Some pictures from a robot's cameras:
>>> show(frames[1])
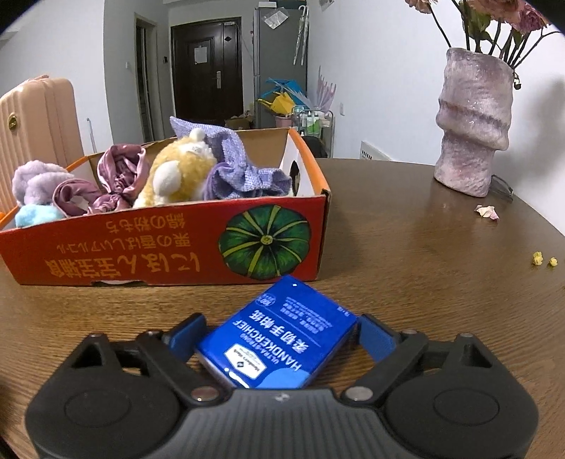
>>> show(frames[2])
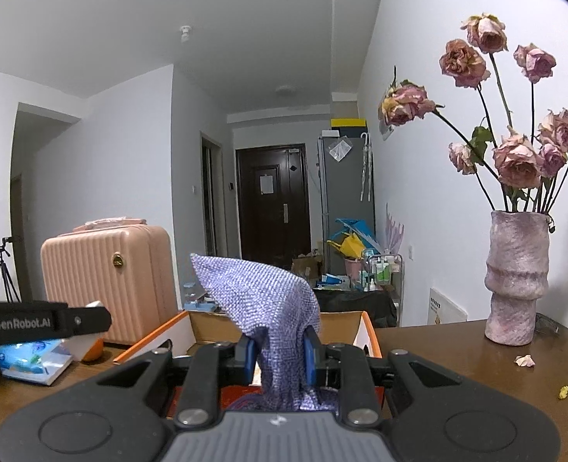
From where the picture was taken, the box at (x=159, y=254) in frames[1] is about 16.5 centimeters away.
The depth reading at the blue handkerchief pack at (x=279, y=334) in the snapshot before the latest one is 12.5 centimeters.
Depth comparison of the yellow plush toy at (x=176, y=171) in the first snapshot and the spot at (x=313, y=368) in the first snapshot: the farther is the yellow plush toy at (x=176, y=171) in the first snapshot.
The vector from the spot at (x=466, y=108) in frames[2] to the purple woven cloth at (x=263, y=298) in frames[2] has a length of 112.4 centimeters.
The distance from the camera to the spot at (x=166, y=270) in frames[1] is 17.4 centimeters.
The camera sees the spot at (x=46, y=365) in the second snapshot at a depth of 31.0 centimeters.
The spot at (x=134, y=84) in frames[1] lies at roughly 223.3 centimeters from the camera.
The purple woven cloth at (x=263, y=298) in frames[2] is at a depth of 12.1 centimeters.
